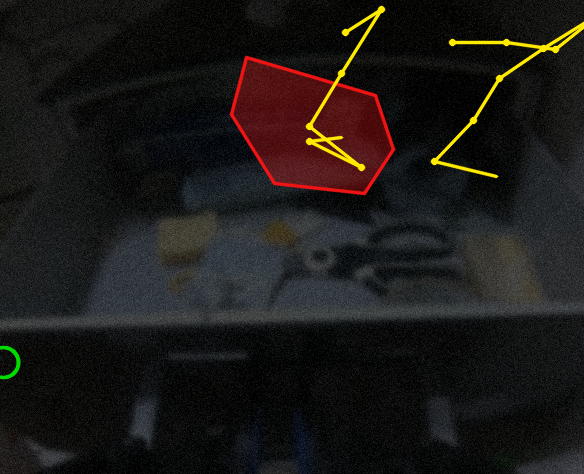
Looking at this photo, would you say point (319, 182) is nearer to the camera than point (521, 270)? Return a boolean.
false
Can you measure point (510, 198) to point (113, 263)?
about 0.357 m
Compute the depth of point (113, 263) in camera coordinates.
about 0.332 m
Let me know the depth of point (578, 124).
about 0.262 m
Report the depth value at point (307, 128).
about 0.347 m
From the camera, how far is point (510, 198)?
about 0.318 m
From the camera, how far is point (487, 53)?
about 0.289 m
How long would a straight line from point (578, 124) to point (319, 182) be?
about 0.234 m
